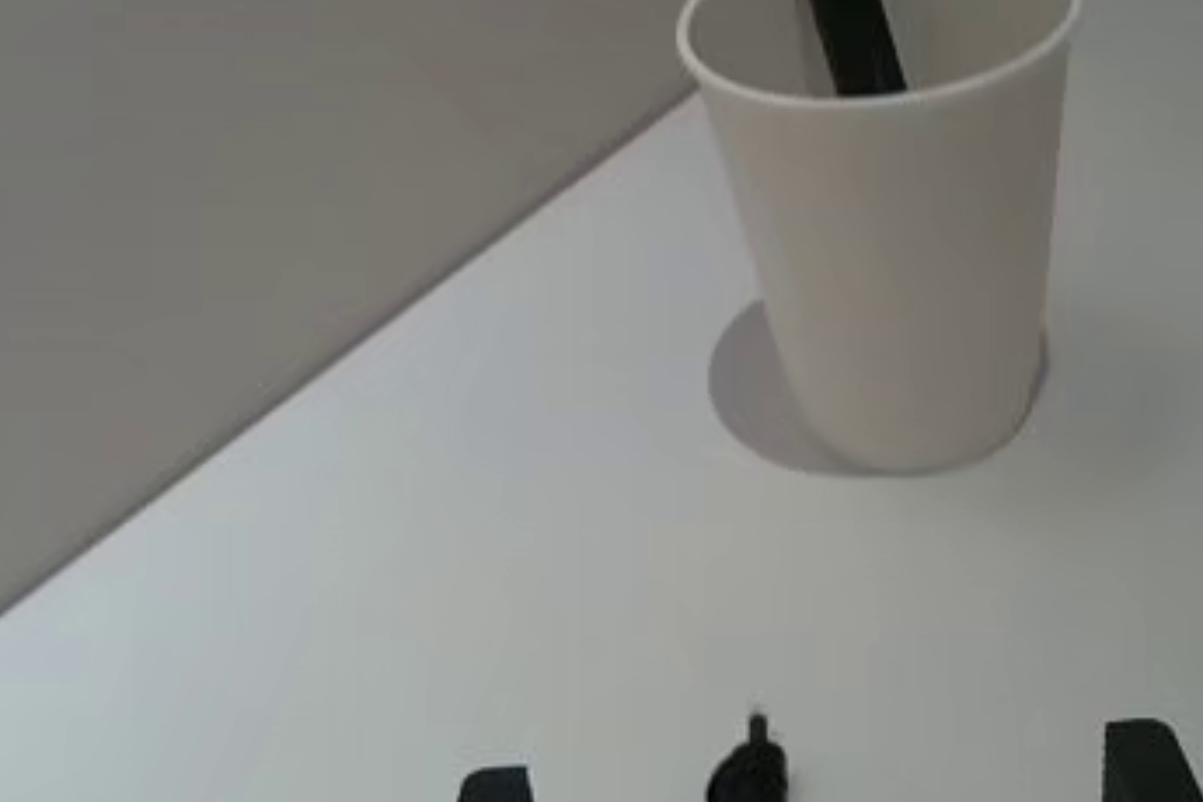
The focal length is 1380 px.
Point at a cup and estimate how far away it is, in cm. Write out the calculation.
Location: (894, 214)
Endpoints: (746, 244), (1058, 143)
Size in the image = √((1058 - 746)² + (244 - 143)²) = 328 px
Real size ≈ 7.3 cm
Depth = focal length × real size / size in the image = 1380 × 7.3 / 328 = 30.7 cm
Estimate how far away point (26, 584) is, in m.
0.355
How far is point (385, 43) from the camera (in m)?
0.411
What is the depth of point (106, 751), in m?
0.300
